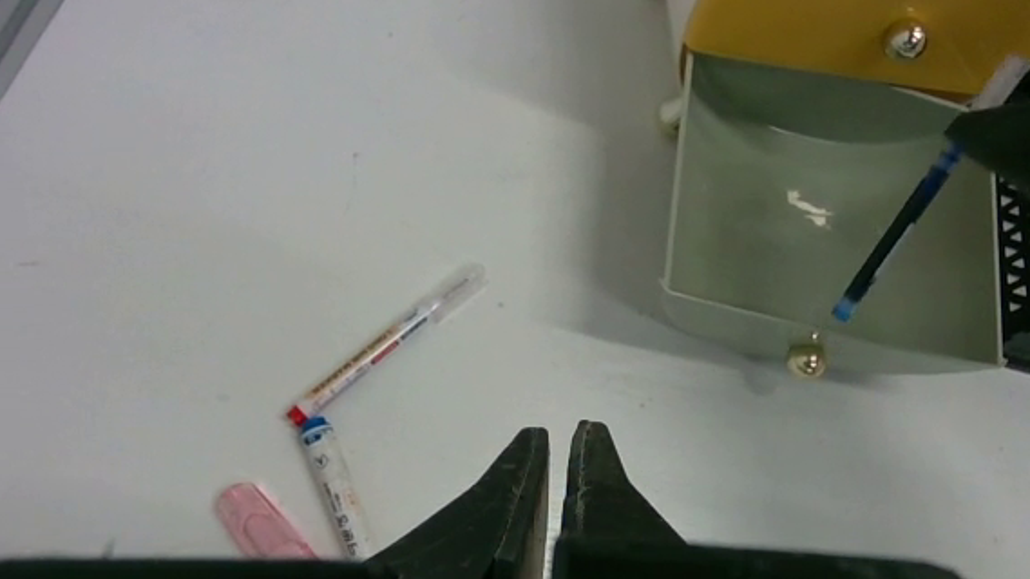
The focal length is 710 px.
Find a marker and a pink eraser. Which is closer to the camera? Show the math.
Marker: pixel (467, 281), depth ≈ 40.7 cm
Pink eraser: pixel (254, 522), depth ≈ 33.3 cm
Comparison: 33.3 < 40.7
Answer: pink eraser
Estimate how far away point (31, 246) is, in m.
0.351
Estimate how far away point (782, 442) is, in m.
0.433
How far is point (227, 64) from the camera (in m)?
0.411
